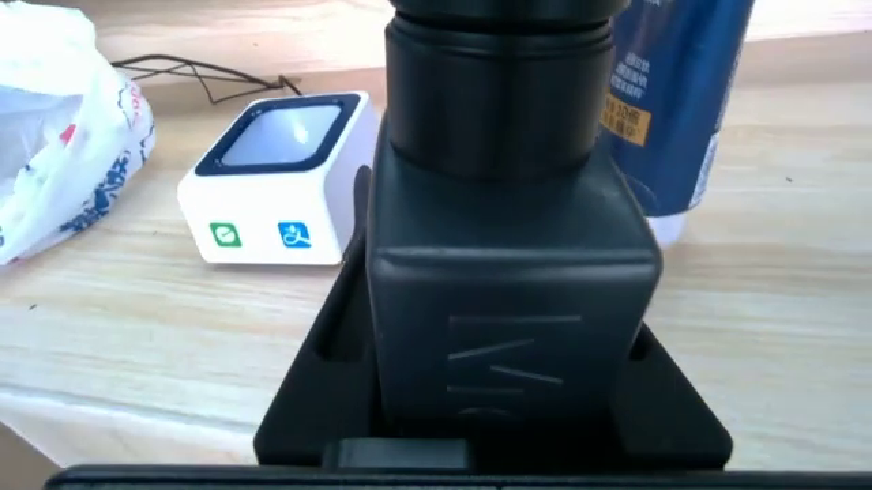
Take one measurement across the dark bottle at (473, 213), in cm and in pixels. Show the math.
Real span ≈ 3.8 cm
Edges: (369, 213), (639, 213)
Span in the image = 639 - 369 = 270 px
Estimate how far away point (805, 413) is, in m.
0.158
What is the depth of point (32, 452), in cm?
27.0
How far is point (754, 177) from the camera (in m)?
0.272
